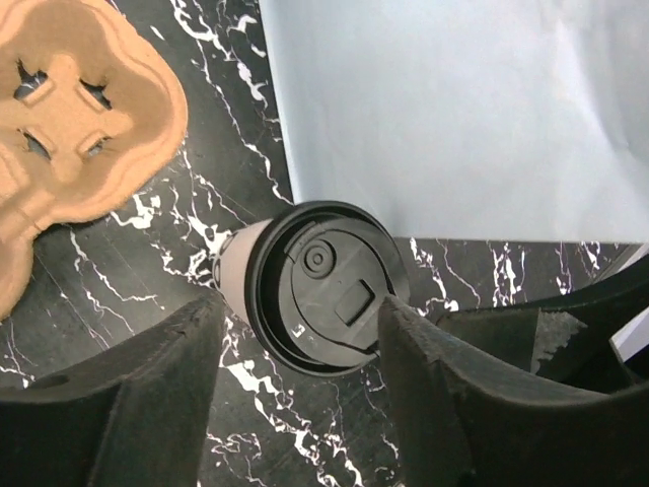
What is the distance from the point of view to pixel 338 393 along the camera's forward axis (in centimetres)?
36.1

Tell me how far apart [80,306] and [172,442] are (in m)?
0.205

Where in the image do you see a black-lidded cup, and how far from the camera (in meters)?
(326, 289), 0.205 meters

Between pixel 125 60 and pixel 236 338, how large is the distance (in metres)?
0.191

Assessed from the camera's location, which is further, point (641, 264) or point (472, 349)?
point (641, 264)

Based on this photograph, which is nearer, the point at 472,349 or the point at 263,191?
the point at 472,349

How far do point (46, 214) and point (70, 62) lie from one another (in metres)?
0.098

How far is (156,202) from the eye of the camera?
11.08 inches

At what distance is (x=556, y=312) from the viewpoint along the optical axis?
0.244 metres

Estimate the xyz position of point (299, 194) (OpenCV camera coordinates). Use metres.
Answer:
(-0.019, -0.037, 0.329)

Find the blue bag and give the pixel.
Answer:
(494, 112)

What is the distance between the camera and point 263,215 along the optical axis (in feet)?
1.048

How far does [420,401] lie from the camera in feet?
0.313

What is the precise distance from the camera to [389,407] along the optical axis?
38.9cm

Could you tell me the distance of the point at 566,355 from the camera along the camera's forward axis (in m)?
0.249

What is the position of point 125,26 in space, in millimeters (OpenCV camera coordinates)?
(-105, -114, 225)

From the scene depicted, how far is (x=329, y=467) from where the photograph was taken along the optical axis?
36.0 centimetres

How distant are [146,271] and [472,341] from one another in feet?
0.678

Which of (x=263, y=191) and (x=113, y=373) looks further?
(x=263, y=191)
